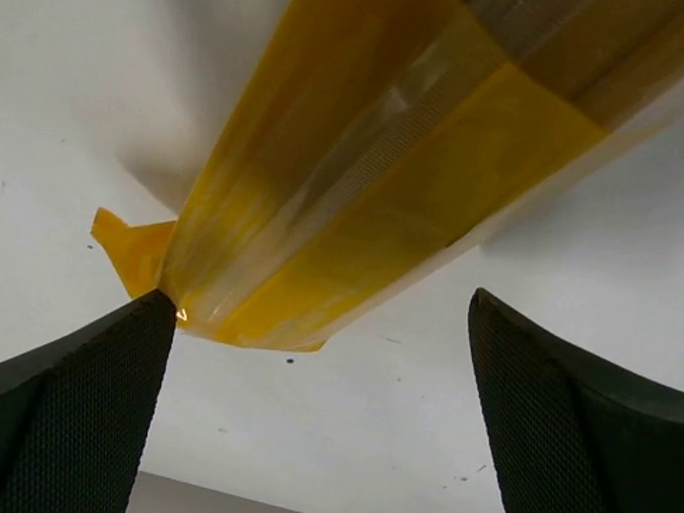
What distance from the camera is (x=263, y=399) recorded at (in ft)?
0.981

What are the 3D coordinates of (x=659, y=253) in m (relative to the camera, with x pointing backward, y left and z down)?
(-0.142, -0.082, -0.001)

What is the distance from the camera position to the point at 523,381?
0.345 ft

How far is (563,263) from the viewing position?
0.508ft

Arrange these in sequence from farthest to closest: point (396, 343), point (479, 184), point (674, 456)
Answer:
point (396, 343), point (479, 184), point (674, 456)

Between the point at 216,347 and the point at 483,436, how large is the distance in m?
0.130

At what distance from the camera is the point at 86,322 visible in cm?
29.0

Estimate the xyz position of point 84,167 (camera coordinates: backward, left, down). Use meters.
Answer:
(-0.185, 0.087, -0.030)

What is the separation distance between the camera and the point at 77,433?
0.318 ft

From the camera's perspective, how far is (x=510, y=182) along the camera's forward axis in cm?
10.2

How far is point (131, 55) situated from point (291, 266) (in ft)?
0.230

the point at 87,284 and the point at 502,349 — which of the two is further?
the point at 87,284

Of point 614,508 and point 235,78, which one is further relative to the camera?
point 235,78

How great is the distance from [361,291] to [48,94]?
4.39 inches

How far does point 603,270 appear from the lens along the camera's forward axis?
15.2cm

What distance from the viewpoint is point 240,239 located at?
12.9 cm

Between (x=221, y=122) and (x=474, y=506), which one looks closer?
(x=221, y=122)

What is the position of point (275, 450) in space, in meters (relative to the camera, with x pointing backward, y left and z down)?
(-0.358, 0.042, 0.124)

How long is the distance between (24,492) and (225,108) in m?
0.100

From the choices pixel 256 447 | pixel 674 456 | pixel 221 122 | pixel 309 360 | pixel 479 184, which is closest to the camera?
pixel 674 456

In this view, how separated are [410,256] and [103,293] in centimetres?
18.2

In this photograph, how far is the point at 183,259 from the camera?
13.8 cm

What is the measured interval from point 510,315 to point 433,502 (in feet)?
0.878
